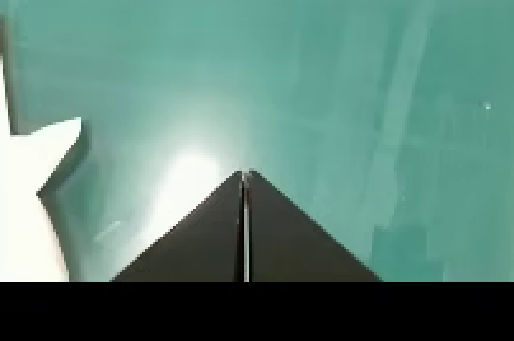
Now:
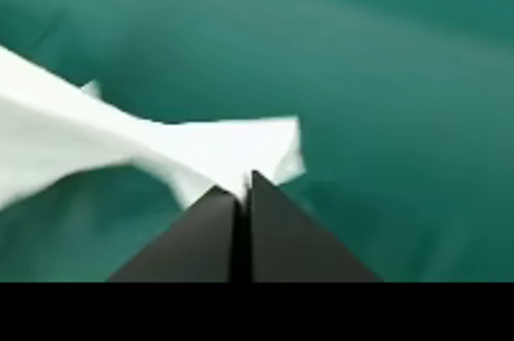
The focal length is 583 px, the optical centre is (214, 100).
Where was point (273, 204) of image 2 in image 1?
on the gripper
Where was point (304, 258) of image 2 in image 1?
on the gripper
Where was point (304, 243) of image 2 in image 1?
on the gripper
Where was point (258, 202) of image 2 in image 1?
on the gripper
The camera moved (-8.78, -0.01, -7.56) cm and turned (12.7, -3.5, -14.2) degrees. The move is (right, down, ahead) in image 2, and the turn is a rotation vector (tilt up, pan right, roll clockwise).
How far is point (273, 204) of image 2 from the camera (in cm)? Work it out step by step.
Match in image 1: it moves with the camera, so can't triangulate
Estimated depth ~ 14.3 cm
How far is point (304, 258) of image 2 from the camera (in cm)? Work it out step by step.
Match in image 1: it moves with the camera, so can't triangulate
Estimated depth ~ 11.4 cm
